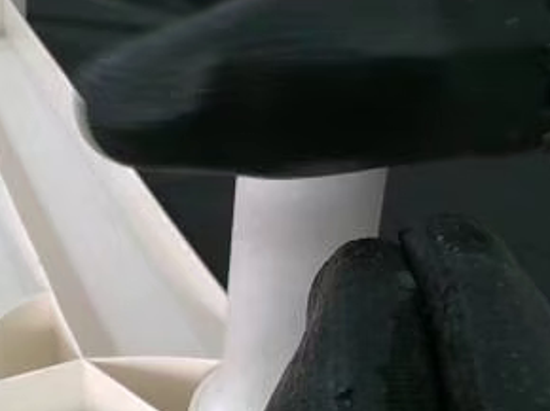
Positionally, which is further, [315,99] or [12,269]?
[12,269]

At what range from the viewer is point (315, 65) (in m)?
0.099

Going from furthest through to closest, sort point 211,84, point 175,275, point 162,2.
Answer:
point 175,275 → point 162,2 → point 211,84

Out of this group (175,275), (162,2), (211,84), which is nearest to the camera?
(211,84)

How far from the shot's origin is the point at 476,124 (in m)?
0.111

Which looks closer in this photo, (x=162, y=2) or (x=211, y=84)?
(x=211, y=84)

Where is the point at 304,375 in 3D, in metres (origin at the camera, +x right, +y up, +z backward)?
(0.003, -0.015, -0.067)

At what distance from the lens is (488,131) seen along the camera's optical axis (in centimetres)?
11.2

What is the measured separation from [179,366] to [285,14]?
4.93 inches

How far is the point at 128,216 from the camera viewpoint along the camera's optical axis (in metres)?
0.322

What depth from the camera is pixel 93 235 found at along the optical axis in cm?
31.1

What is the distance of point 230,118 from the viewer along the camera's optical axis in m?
0.099

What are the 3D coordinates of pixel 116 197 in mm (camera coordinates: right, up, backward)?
(-66, 4, -334)

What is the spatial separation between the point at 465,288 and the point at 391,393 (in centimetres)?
1.5

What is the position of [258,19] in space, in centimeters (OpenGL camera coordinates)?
(-0.2, 2.4, -9.9)

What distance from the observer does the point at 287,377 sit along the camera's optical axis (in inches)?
2.79

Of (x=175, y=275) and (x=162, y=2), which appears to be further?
(x=175, y=275)

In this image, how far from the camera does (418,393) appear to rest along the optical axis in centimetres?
6.3

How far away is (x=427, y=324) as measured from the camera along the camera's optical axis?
7.1 centimetres

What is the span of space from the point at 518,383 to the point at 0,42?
52.1 centimetres

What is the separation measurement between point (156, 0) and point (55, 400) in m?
0.104
